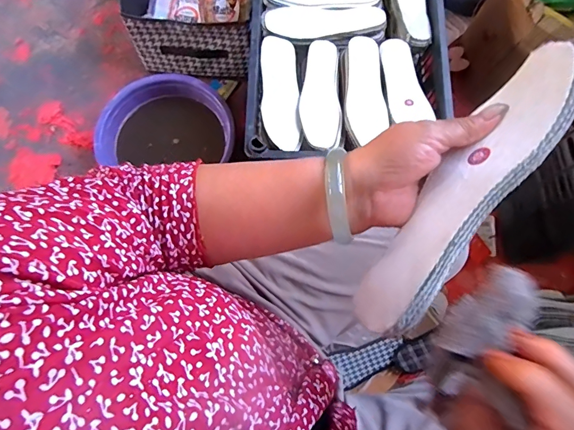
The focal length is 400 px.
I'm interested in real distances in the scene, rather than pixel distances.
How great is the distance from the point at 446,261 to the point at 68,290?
8.95 inches

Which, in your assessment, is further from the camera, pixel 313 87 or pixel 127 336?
pixel 313 87

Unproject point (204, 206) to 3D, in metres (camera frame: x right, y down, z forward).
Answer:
(-0.065, -0.006, 0.312)

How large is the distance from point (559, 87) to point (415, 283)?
0.154 metres

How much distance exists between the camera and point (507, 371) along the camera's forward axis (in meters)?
0.192

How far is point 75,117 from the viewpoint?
3.231ft

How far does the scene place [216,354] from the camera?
247 millimetres

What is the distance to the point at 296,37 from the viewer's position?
0.755 m

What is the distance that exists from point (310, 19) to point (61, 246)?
69.8 centimetres

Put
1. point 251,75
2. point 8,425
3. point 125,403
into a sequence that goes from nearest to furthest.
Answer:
point 8,425 < point 125,403 < point 251,75

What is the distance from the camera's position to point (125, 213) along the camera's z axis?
0.297 meters

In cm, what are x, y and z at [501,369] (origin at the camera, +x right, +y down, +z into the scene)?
(10.3, 7.4, 19.5)

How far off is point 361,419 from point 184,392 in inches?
12.18

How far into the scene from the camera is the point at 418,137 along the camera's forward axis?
0.282 m

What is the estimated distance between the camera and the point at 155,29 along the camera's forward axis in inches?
33.69

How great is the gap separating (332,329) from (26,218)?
0.352m

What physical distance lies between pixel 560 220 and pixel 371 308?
0.606 m

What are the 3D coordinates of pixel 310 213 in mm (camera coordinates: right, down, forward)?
(18, -1, 303)

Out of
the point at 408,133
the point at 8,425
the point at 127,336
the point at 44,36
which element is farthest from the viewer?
the point at 44,36

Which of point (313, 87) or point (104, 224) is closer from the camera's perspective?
point (104, 224)

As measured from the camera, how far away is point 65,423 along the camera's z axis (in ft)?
0.550

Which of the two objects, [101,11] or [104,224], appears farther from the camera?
[101,11]

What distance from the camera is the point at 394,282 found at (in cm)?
28.0
